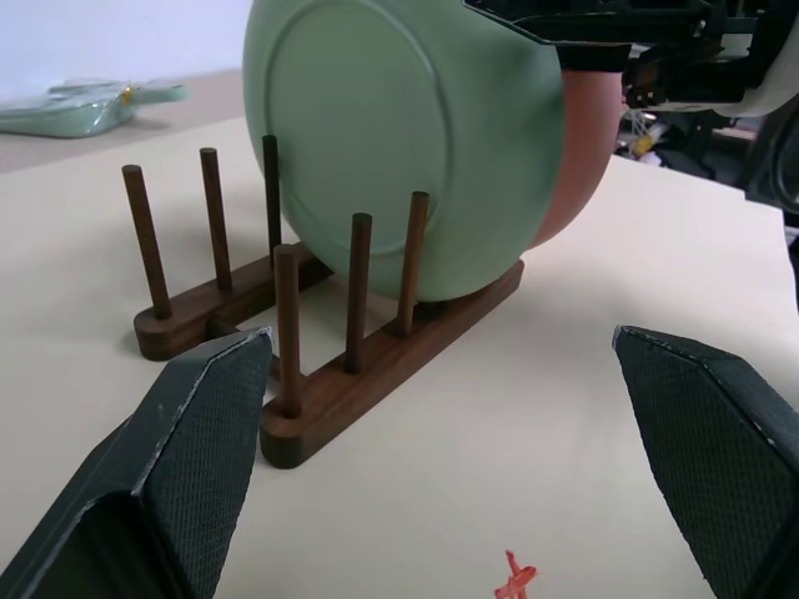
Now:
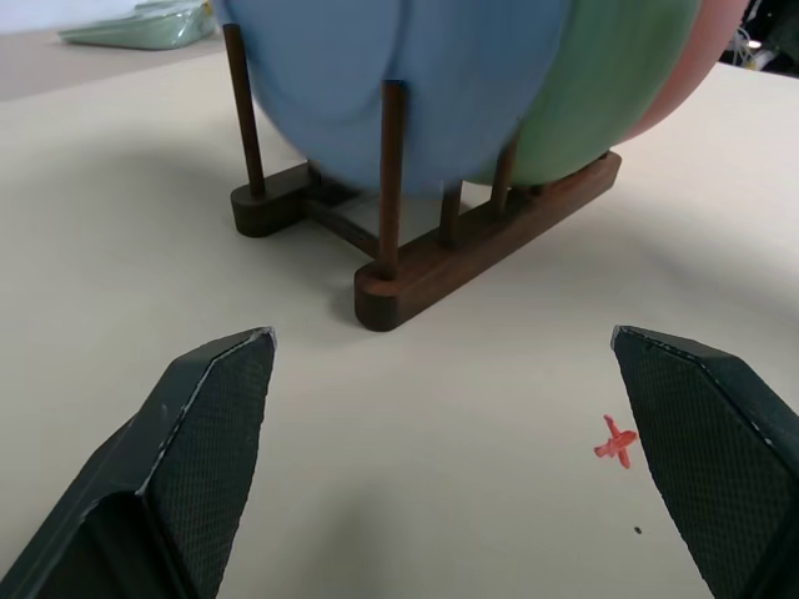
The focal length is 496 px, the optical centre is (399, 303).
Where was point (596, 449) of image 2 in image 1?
[496, 592]
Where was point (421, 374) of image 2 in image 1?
[326, 518]
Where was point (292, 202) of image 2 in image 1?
[200, 324]
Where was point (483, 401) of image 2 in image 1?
[388, 544]
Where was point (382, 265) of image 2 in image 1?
[286, 404]
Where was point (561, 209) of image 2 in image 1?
[467, 318]
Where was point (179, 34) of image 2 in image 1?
[94, 123]
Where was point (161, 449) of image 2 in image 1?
on the gripper
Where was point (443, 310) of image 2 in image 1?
[351, 438]
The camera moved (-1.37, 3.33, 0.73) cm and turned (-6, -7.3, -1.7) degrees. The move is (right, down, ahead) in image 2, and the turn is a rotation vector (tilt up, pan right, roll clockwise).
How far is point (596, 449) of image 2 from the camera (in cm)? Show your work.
In image 1: (496, 592)
Lens distortion: small
Without the rotation = (496, 592) rotated by (6, 7.3, 1.7) degrees = (549, 537)
Parallax in y = 537 - 449 = 88 px
Pixels from centre = 537 - 303 = 234 px
Depth = (focal length · move down - pixels from centre · move ahead) / parallax = (496 · 3.33 - 234 · 0.73) / 88 = (1651.68 - 170.82) / 88 = 1480.86 / 88 = 16.8 cm
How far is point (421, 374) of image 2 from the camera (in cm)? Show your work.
In image 1: (326, 518)
Lens distortion: small
Without the rotation = (326, 518) rotated by (6, 7.3, 1.7) degrees = (386, 456)
Parallax in y = 456 - 374 = 82 px
Pixels from centre = 456 - 303 = 153 px
Depth = (focal length · move down - pixels from centre · move ahead) / parallax = (496 · 3.33 - 153 · 0.73) / 82 = (1651.68 - 111.69) / 82 = 1539.99 / 82 = 18.8 cm
